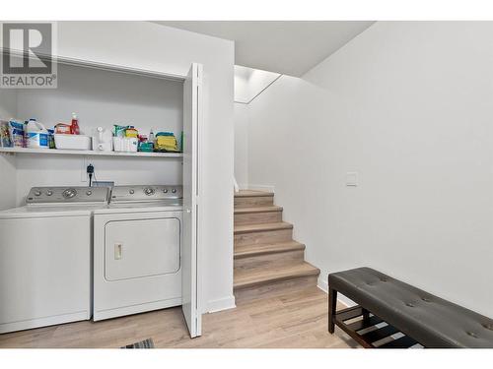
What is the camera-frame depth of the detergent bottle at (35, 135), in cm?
185.5
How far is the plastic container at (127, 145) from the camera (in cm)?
203.7
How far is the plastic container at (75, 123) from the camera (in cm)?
200.0
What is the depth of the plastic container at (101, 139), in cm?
201.0
